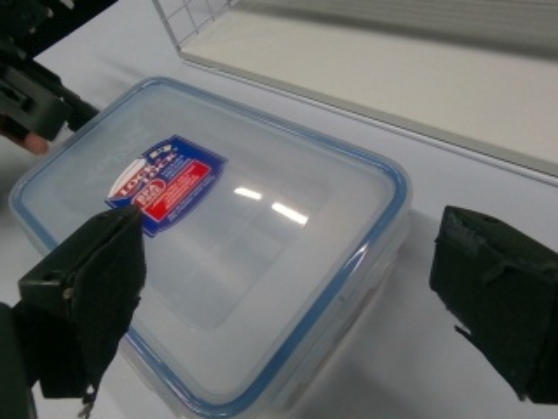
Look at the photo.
From the viewpoint of this shot, is the surface at 496,238 under 0.18 m away? -> yep
Please report the distance between the lens and the surface at 482,79. [meters] Use a full sentence. -> The z-distance from the camera to the surface at 482,79 is 0.262 m.
How much distance separates the camera from the surface at 234,86, in meters? Use a full sentence. -> The surface at 234,86 has a depth from the camera of 0.336 m.
The surface at 234,86 is how far from the surface at 227,34, in meters? Use a full sentence. -> The 3D distance between the surface at 227,34 and the surface at 234,86 comes to 0.077 m.
I want to know how far the surface at 98,236 is from the camera. [meters] Use a full sentence. -> The surface at 98,236 sits 0.073 m from the camera.
